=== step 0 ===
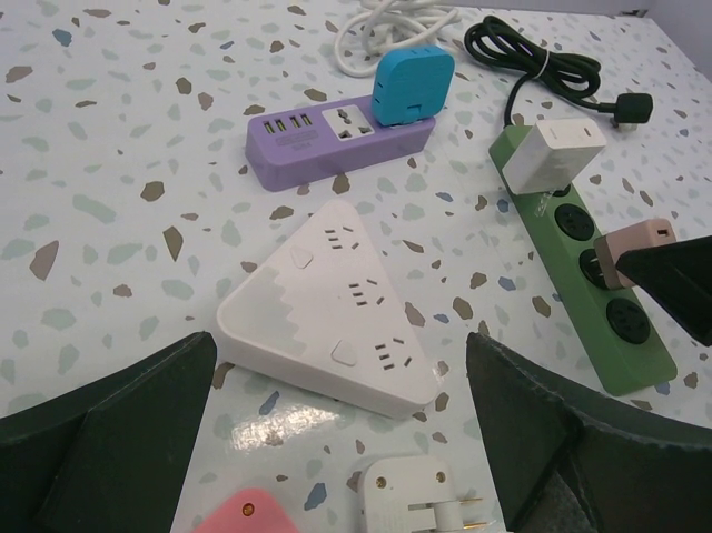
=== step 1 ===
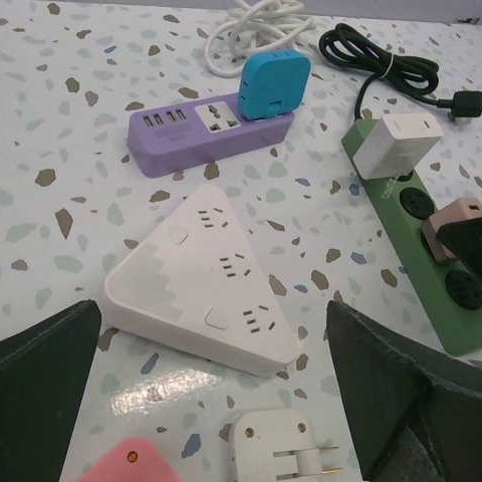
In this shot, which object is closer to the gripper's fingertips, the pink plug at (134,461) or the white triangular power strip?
white triangular power strip

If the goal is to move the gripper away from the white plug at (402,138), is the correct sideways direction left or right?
left

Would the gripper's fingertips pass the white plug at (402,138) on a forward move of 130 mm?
No.

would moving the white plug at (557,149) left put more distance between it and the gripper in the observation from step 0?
No.

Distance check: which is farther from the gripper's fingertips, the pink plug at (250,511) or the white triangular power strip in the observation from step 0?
pink plug

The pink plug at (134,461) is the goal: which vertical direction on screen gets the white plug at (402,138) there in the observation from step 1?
down

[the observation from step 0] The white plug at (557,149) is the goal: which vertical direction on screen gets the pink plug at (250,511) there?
up

